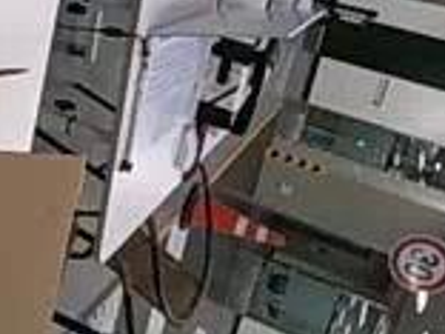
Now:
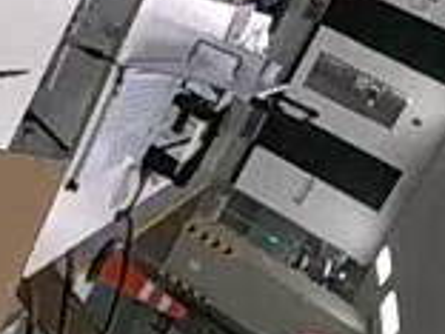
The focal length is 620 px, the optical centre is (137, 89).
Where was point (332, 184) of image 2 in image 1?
[408, 78]
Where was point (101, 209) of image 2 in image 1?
[164, 177]
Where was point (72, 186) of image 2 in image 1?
[126, 167]
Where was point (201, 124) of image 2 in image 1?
[245, 69]
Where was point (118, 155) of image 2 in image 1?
[167, 120]
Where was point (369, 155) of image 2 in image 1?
[441, 41]
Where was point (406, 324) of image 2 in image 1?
out of view
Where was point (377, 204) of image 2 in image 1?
out of view
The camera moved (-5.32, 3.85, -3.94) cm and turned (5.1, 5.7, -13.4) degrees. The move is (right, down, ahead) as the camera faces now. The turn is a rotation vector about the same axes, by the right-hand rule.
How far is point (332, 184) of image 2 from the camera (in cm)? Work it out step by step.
Match in image 1: (408, 78)
Lens distortion: small
With the camera's turn undone = (408, 78) rotated by (-5.1, -5.7, 13.4) degrees = (328, 186)
Shift in x = 328 − 332 = -4 px, too small to triangulate
Estimated depth ≈ 961.5 cm
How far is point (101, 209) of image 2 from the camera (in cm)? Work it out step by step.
Match in image 1: (164, 177)
Lens distortion: small
With the camera's turn undone = (164, 177) rotated by (-5.1, -5.7, 13.4) degrees = (75, 231)
Shift in x = 75 − 101 = -26 px
Pixels from centre = 75 − 137 = -62 px
Depth = (focal length × move right − pixels from centre × move ahead) ÷ shift = (620 × (-5.32) − (-62) × (-3.94)) ÷ (-26) = (-3298.4 − 244.28) ÷ (-26) = -3542.68 ÷ (-26) = 136.3 cm
